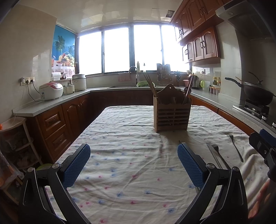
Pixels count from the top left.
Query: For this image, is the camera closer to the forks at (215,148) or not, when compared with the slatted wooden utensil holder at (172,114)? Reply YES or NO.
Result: YES.
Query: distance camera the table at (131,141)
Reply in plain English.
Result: I'd say 14.2 inches.
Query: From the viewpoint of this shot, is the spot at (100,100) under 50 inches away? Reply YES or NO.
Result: NO.
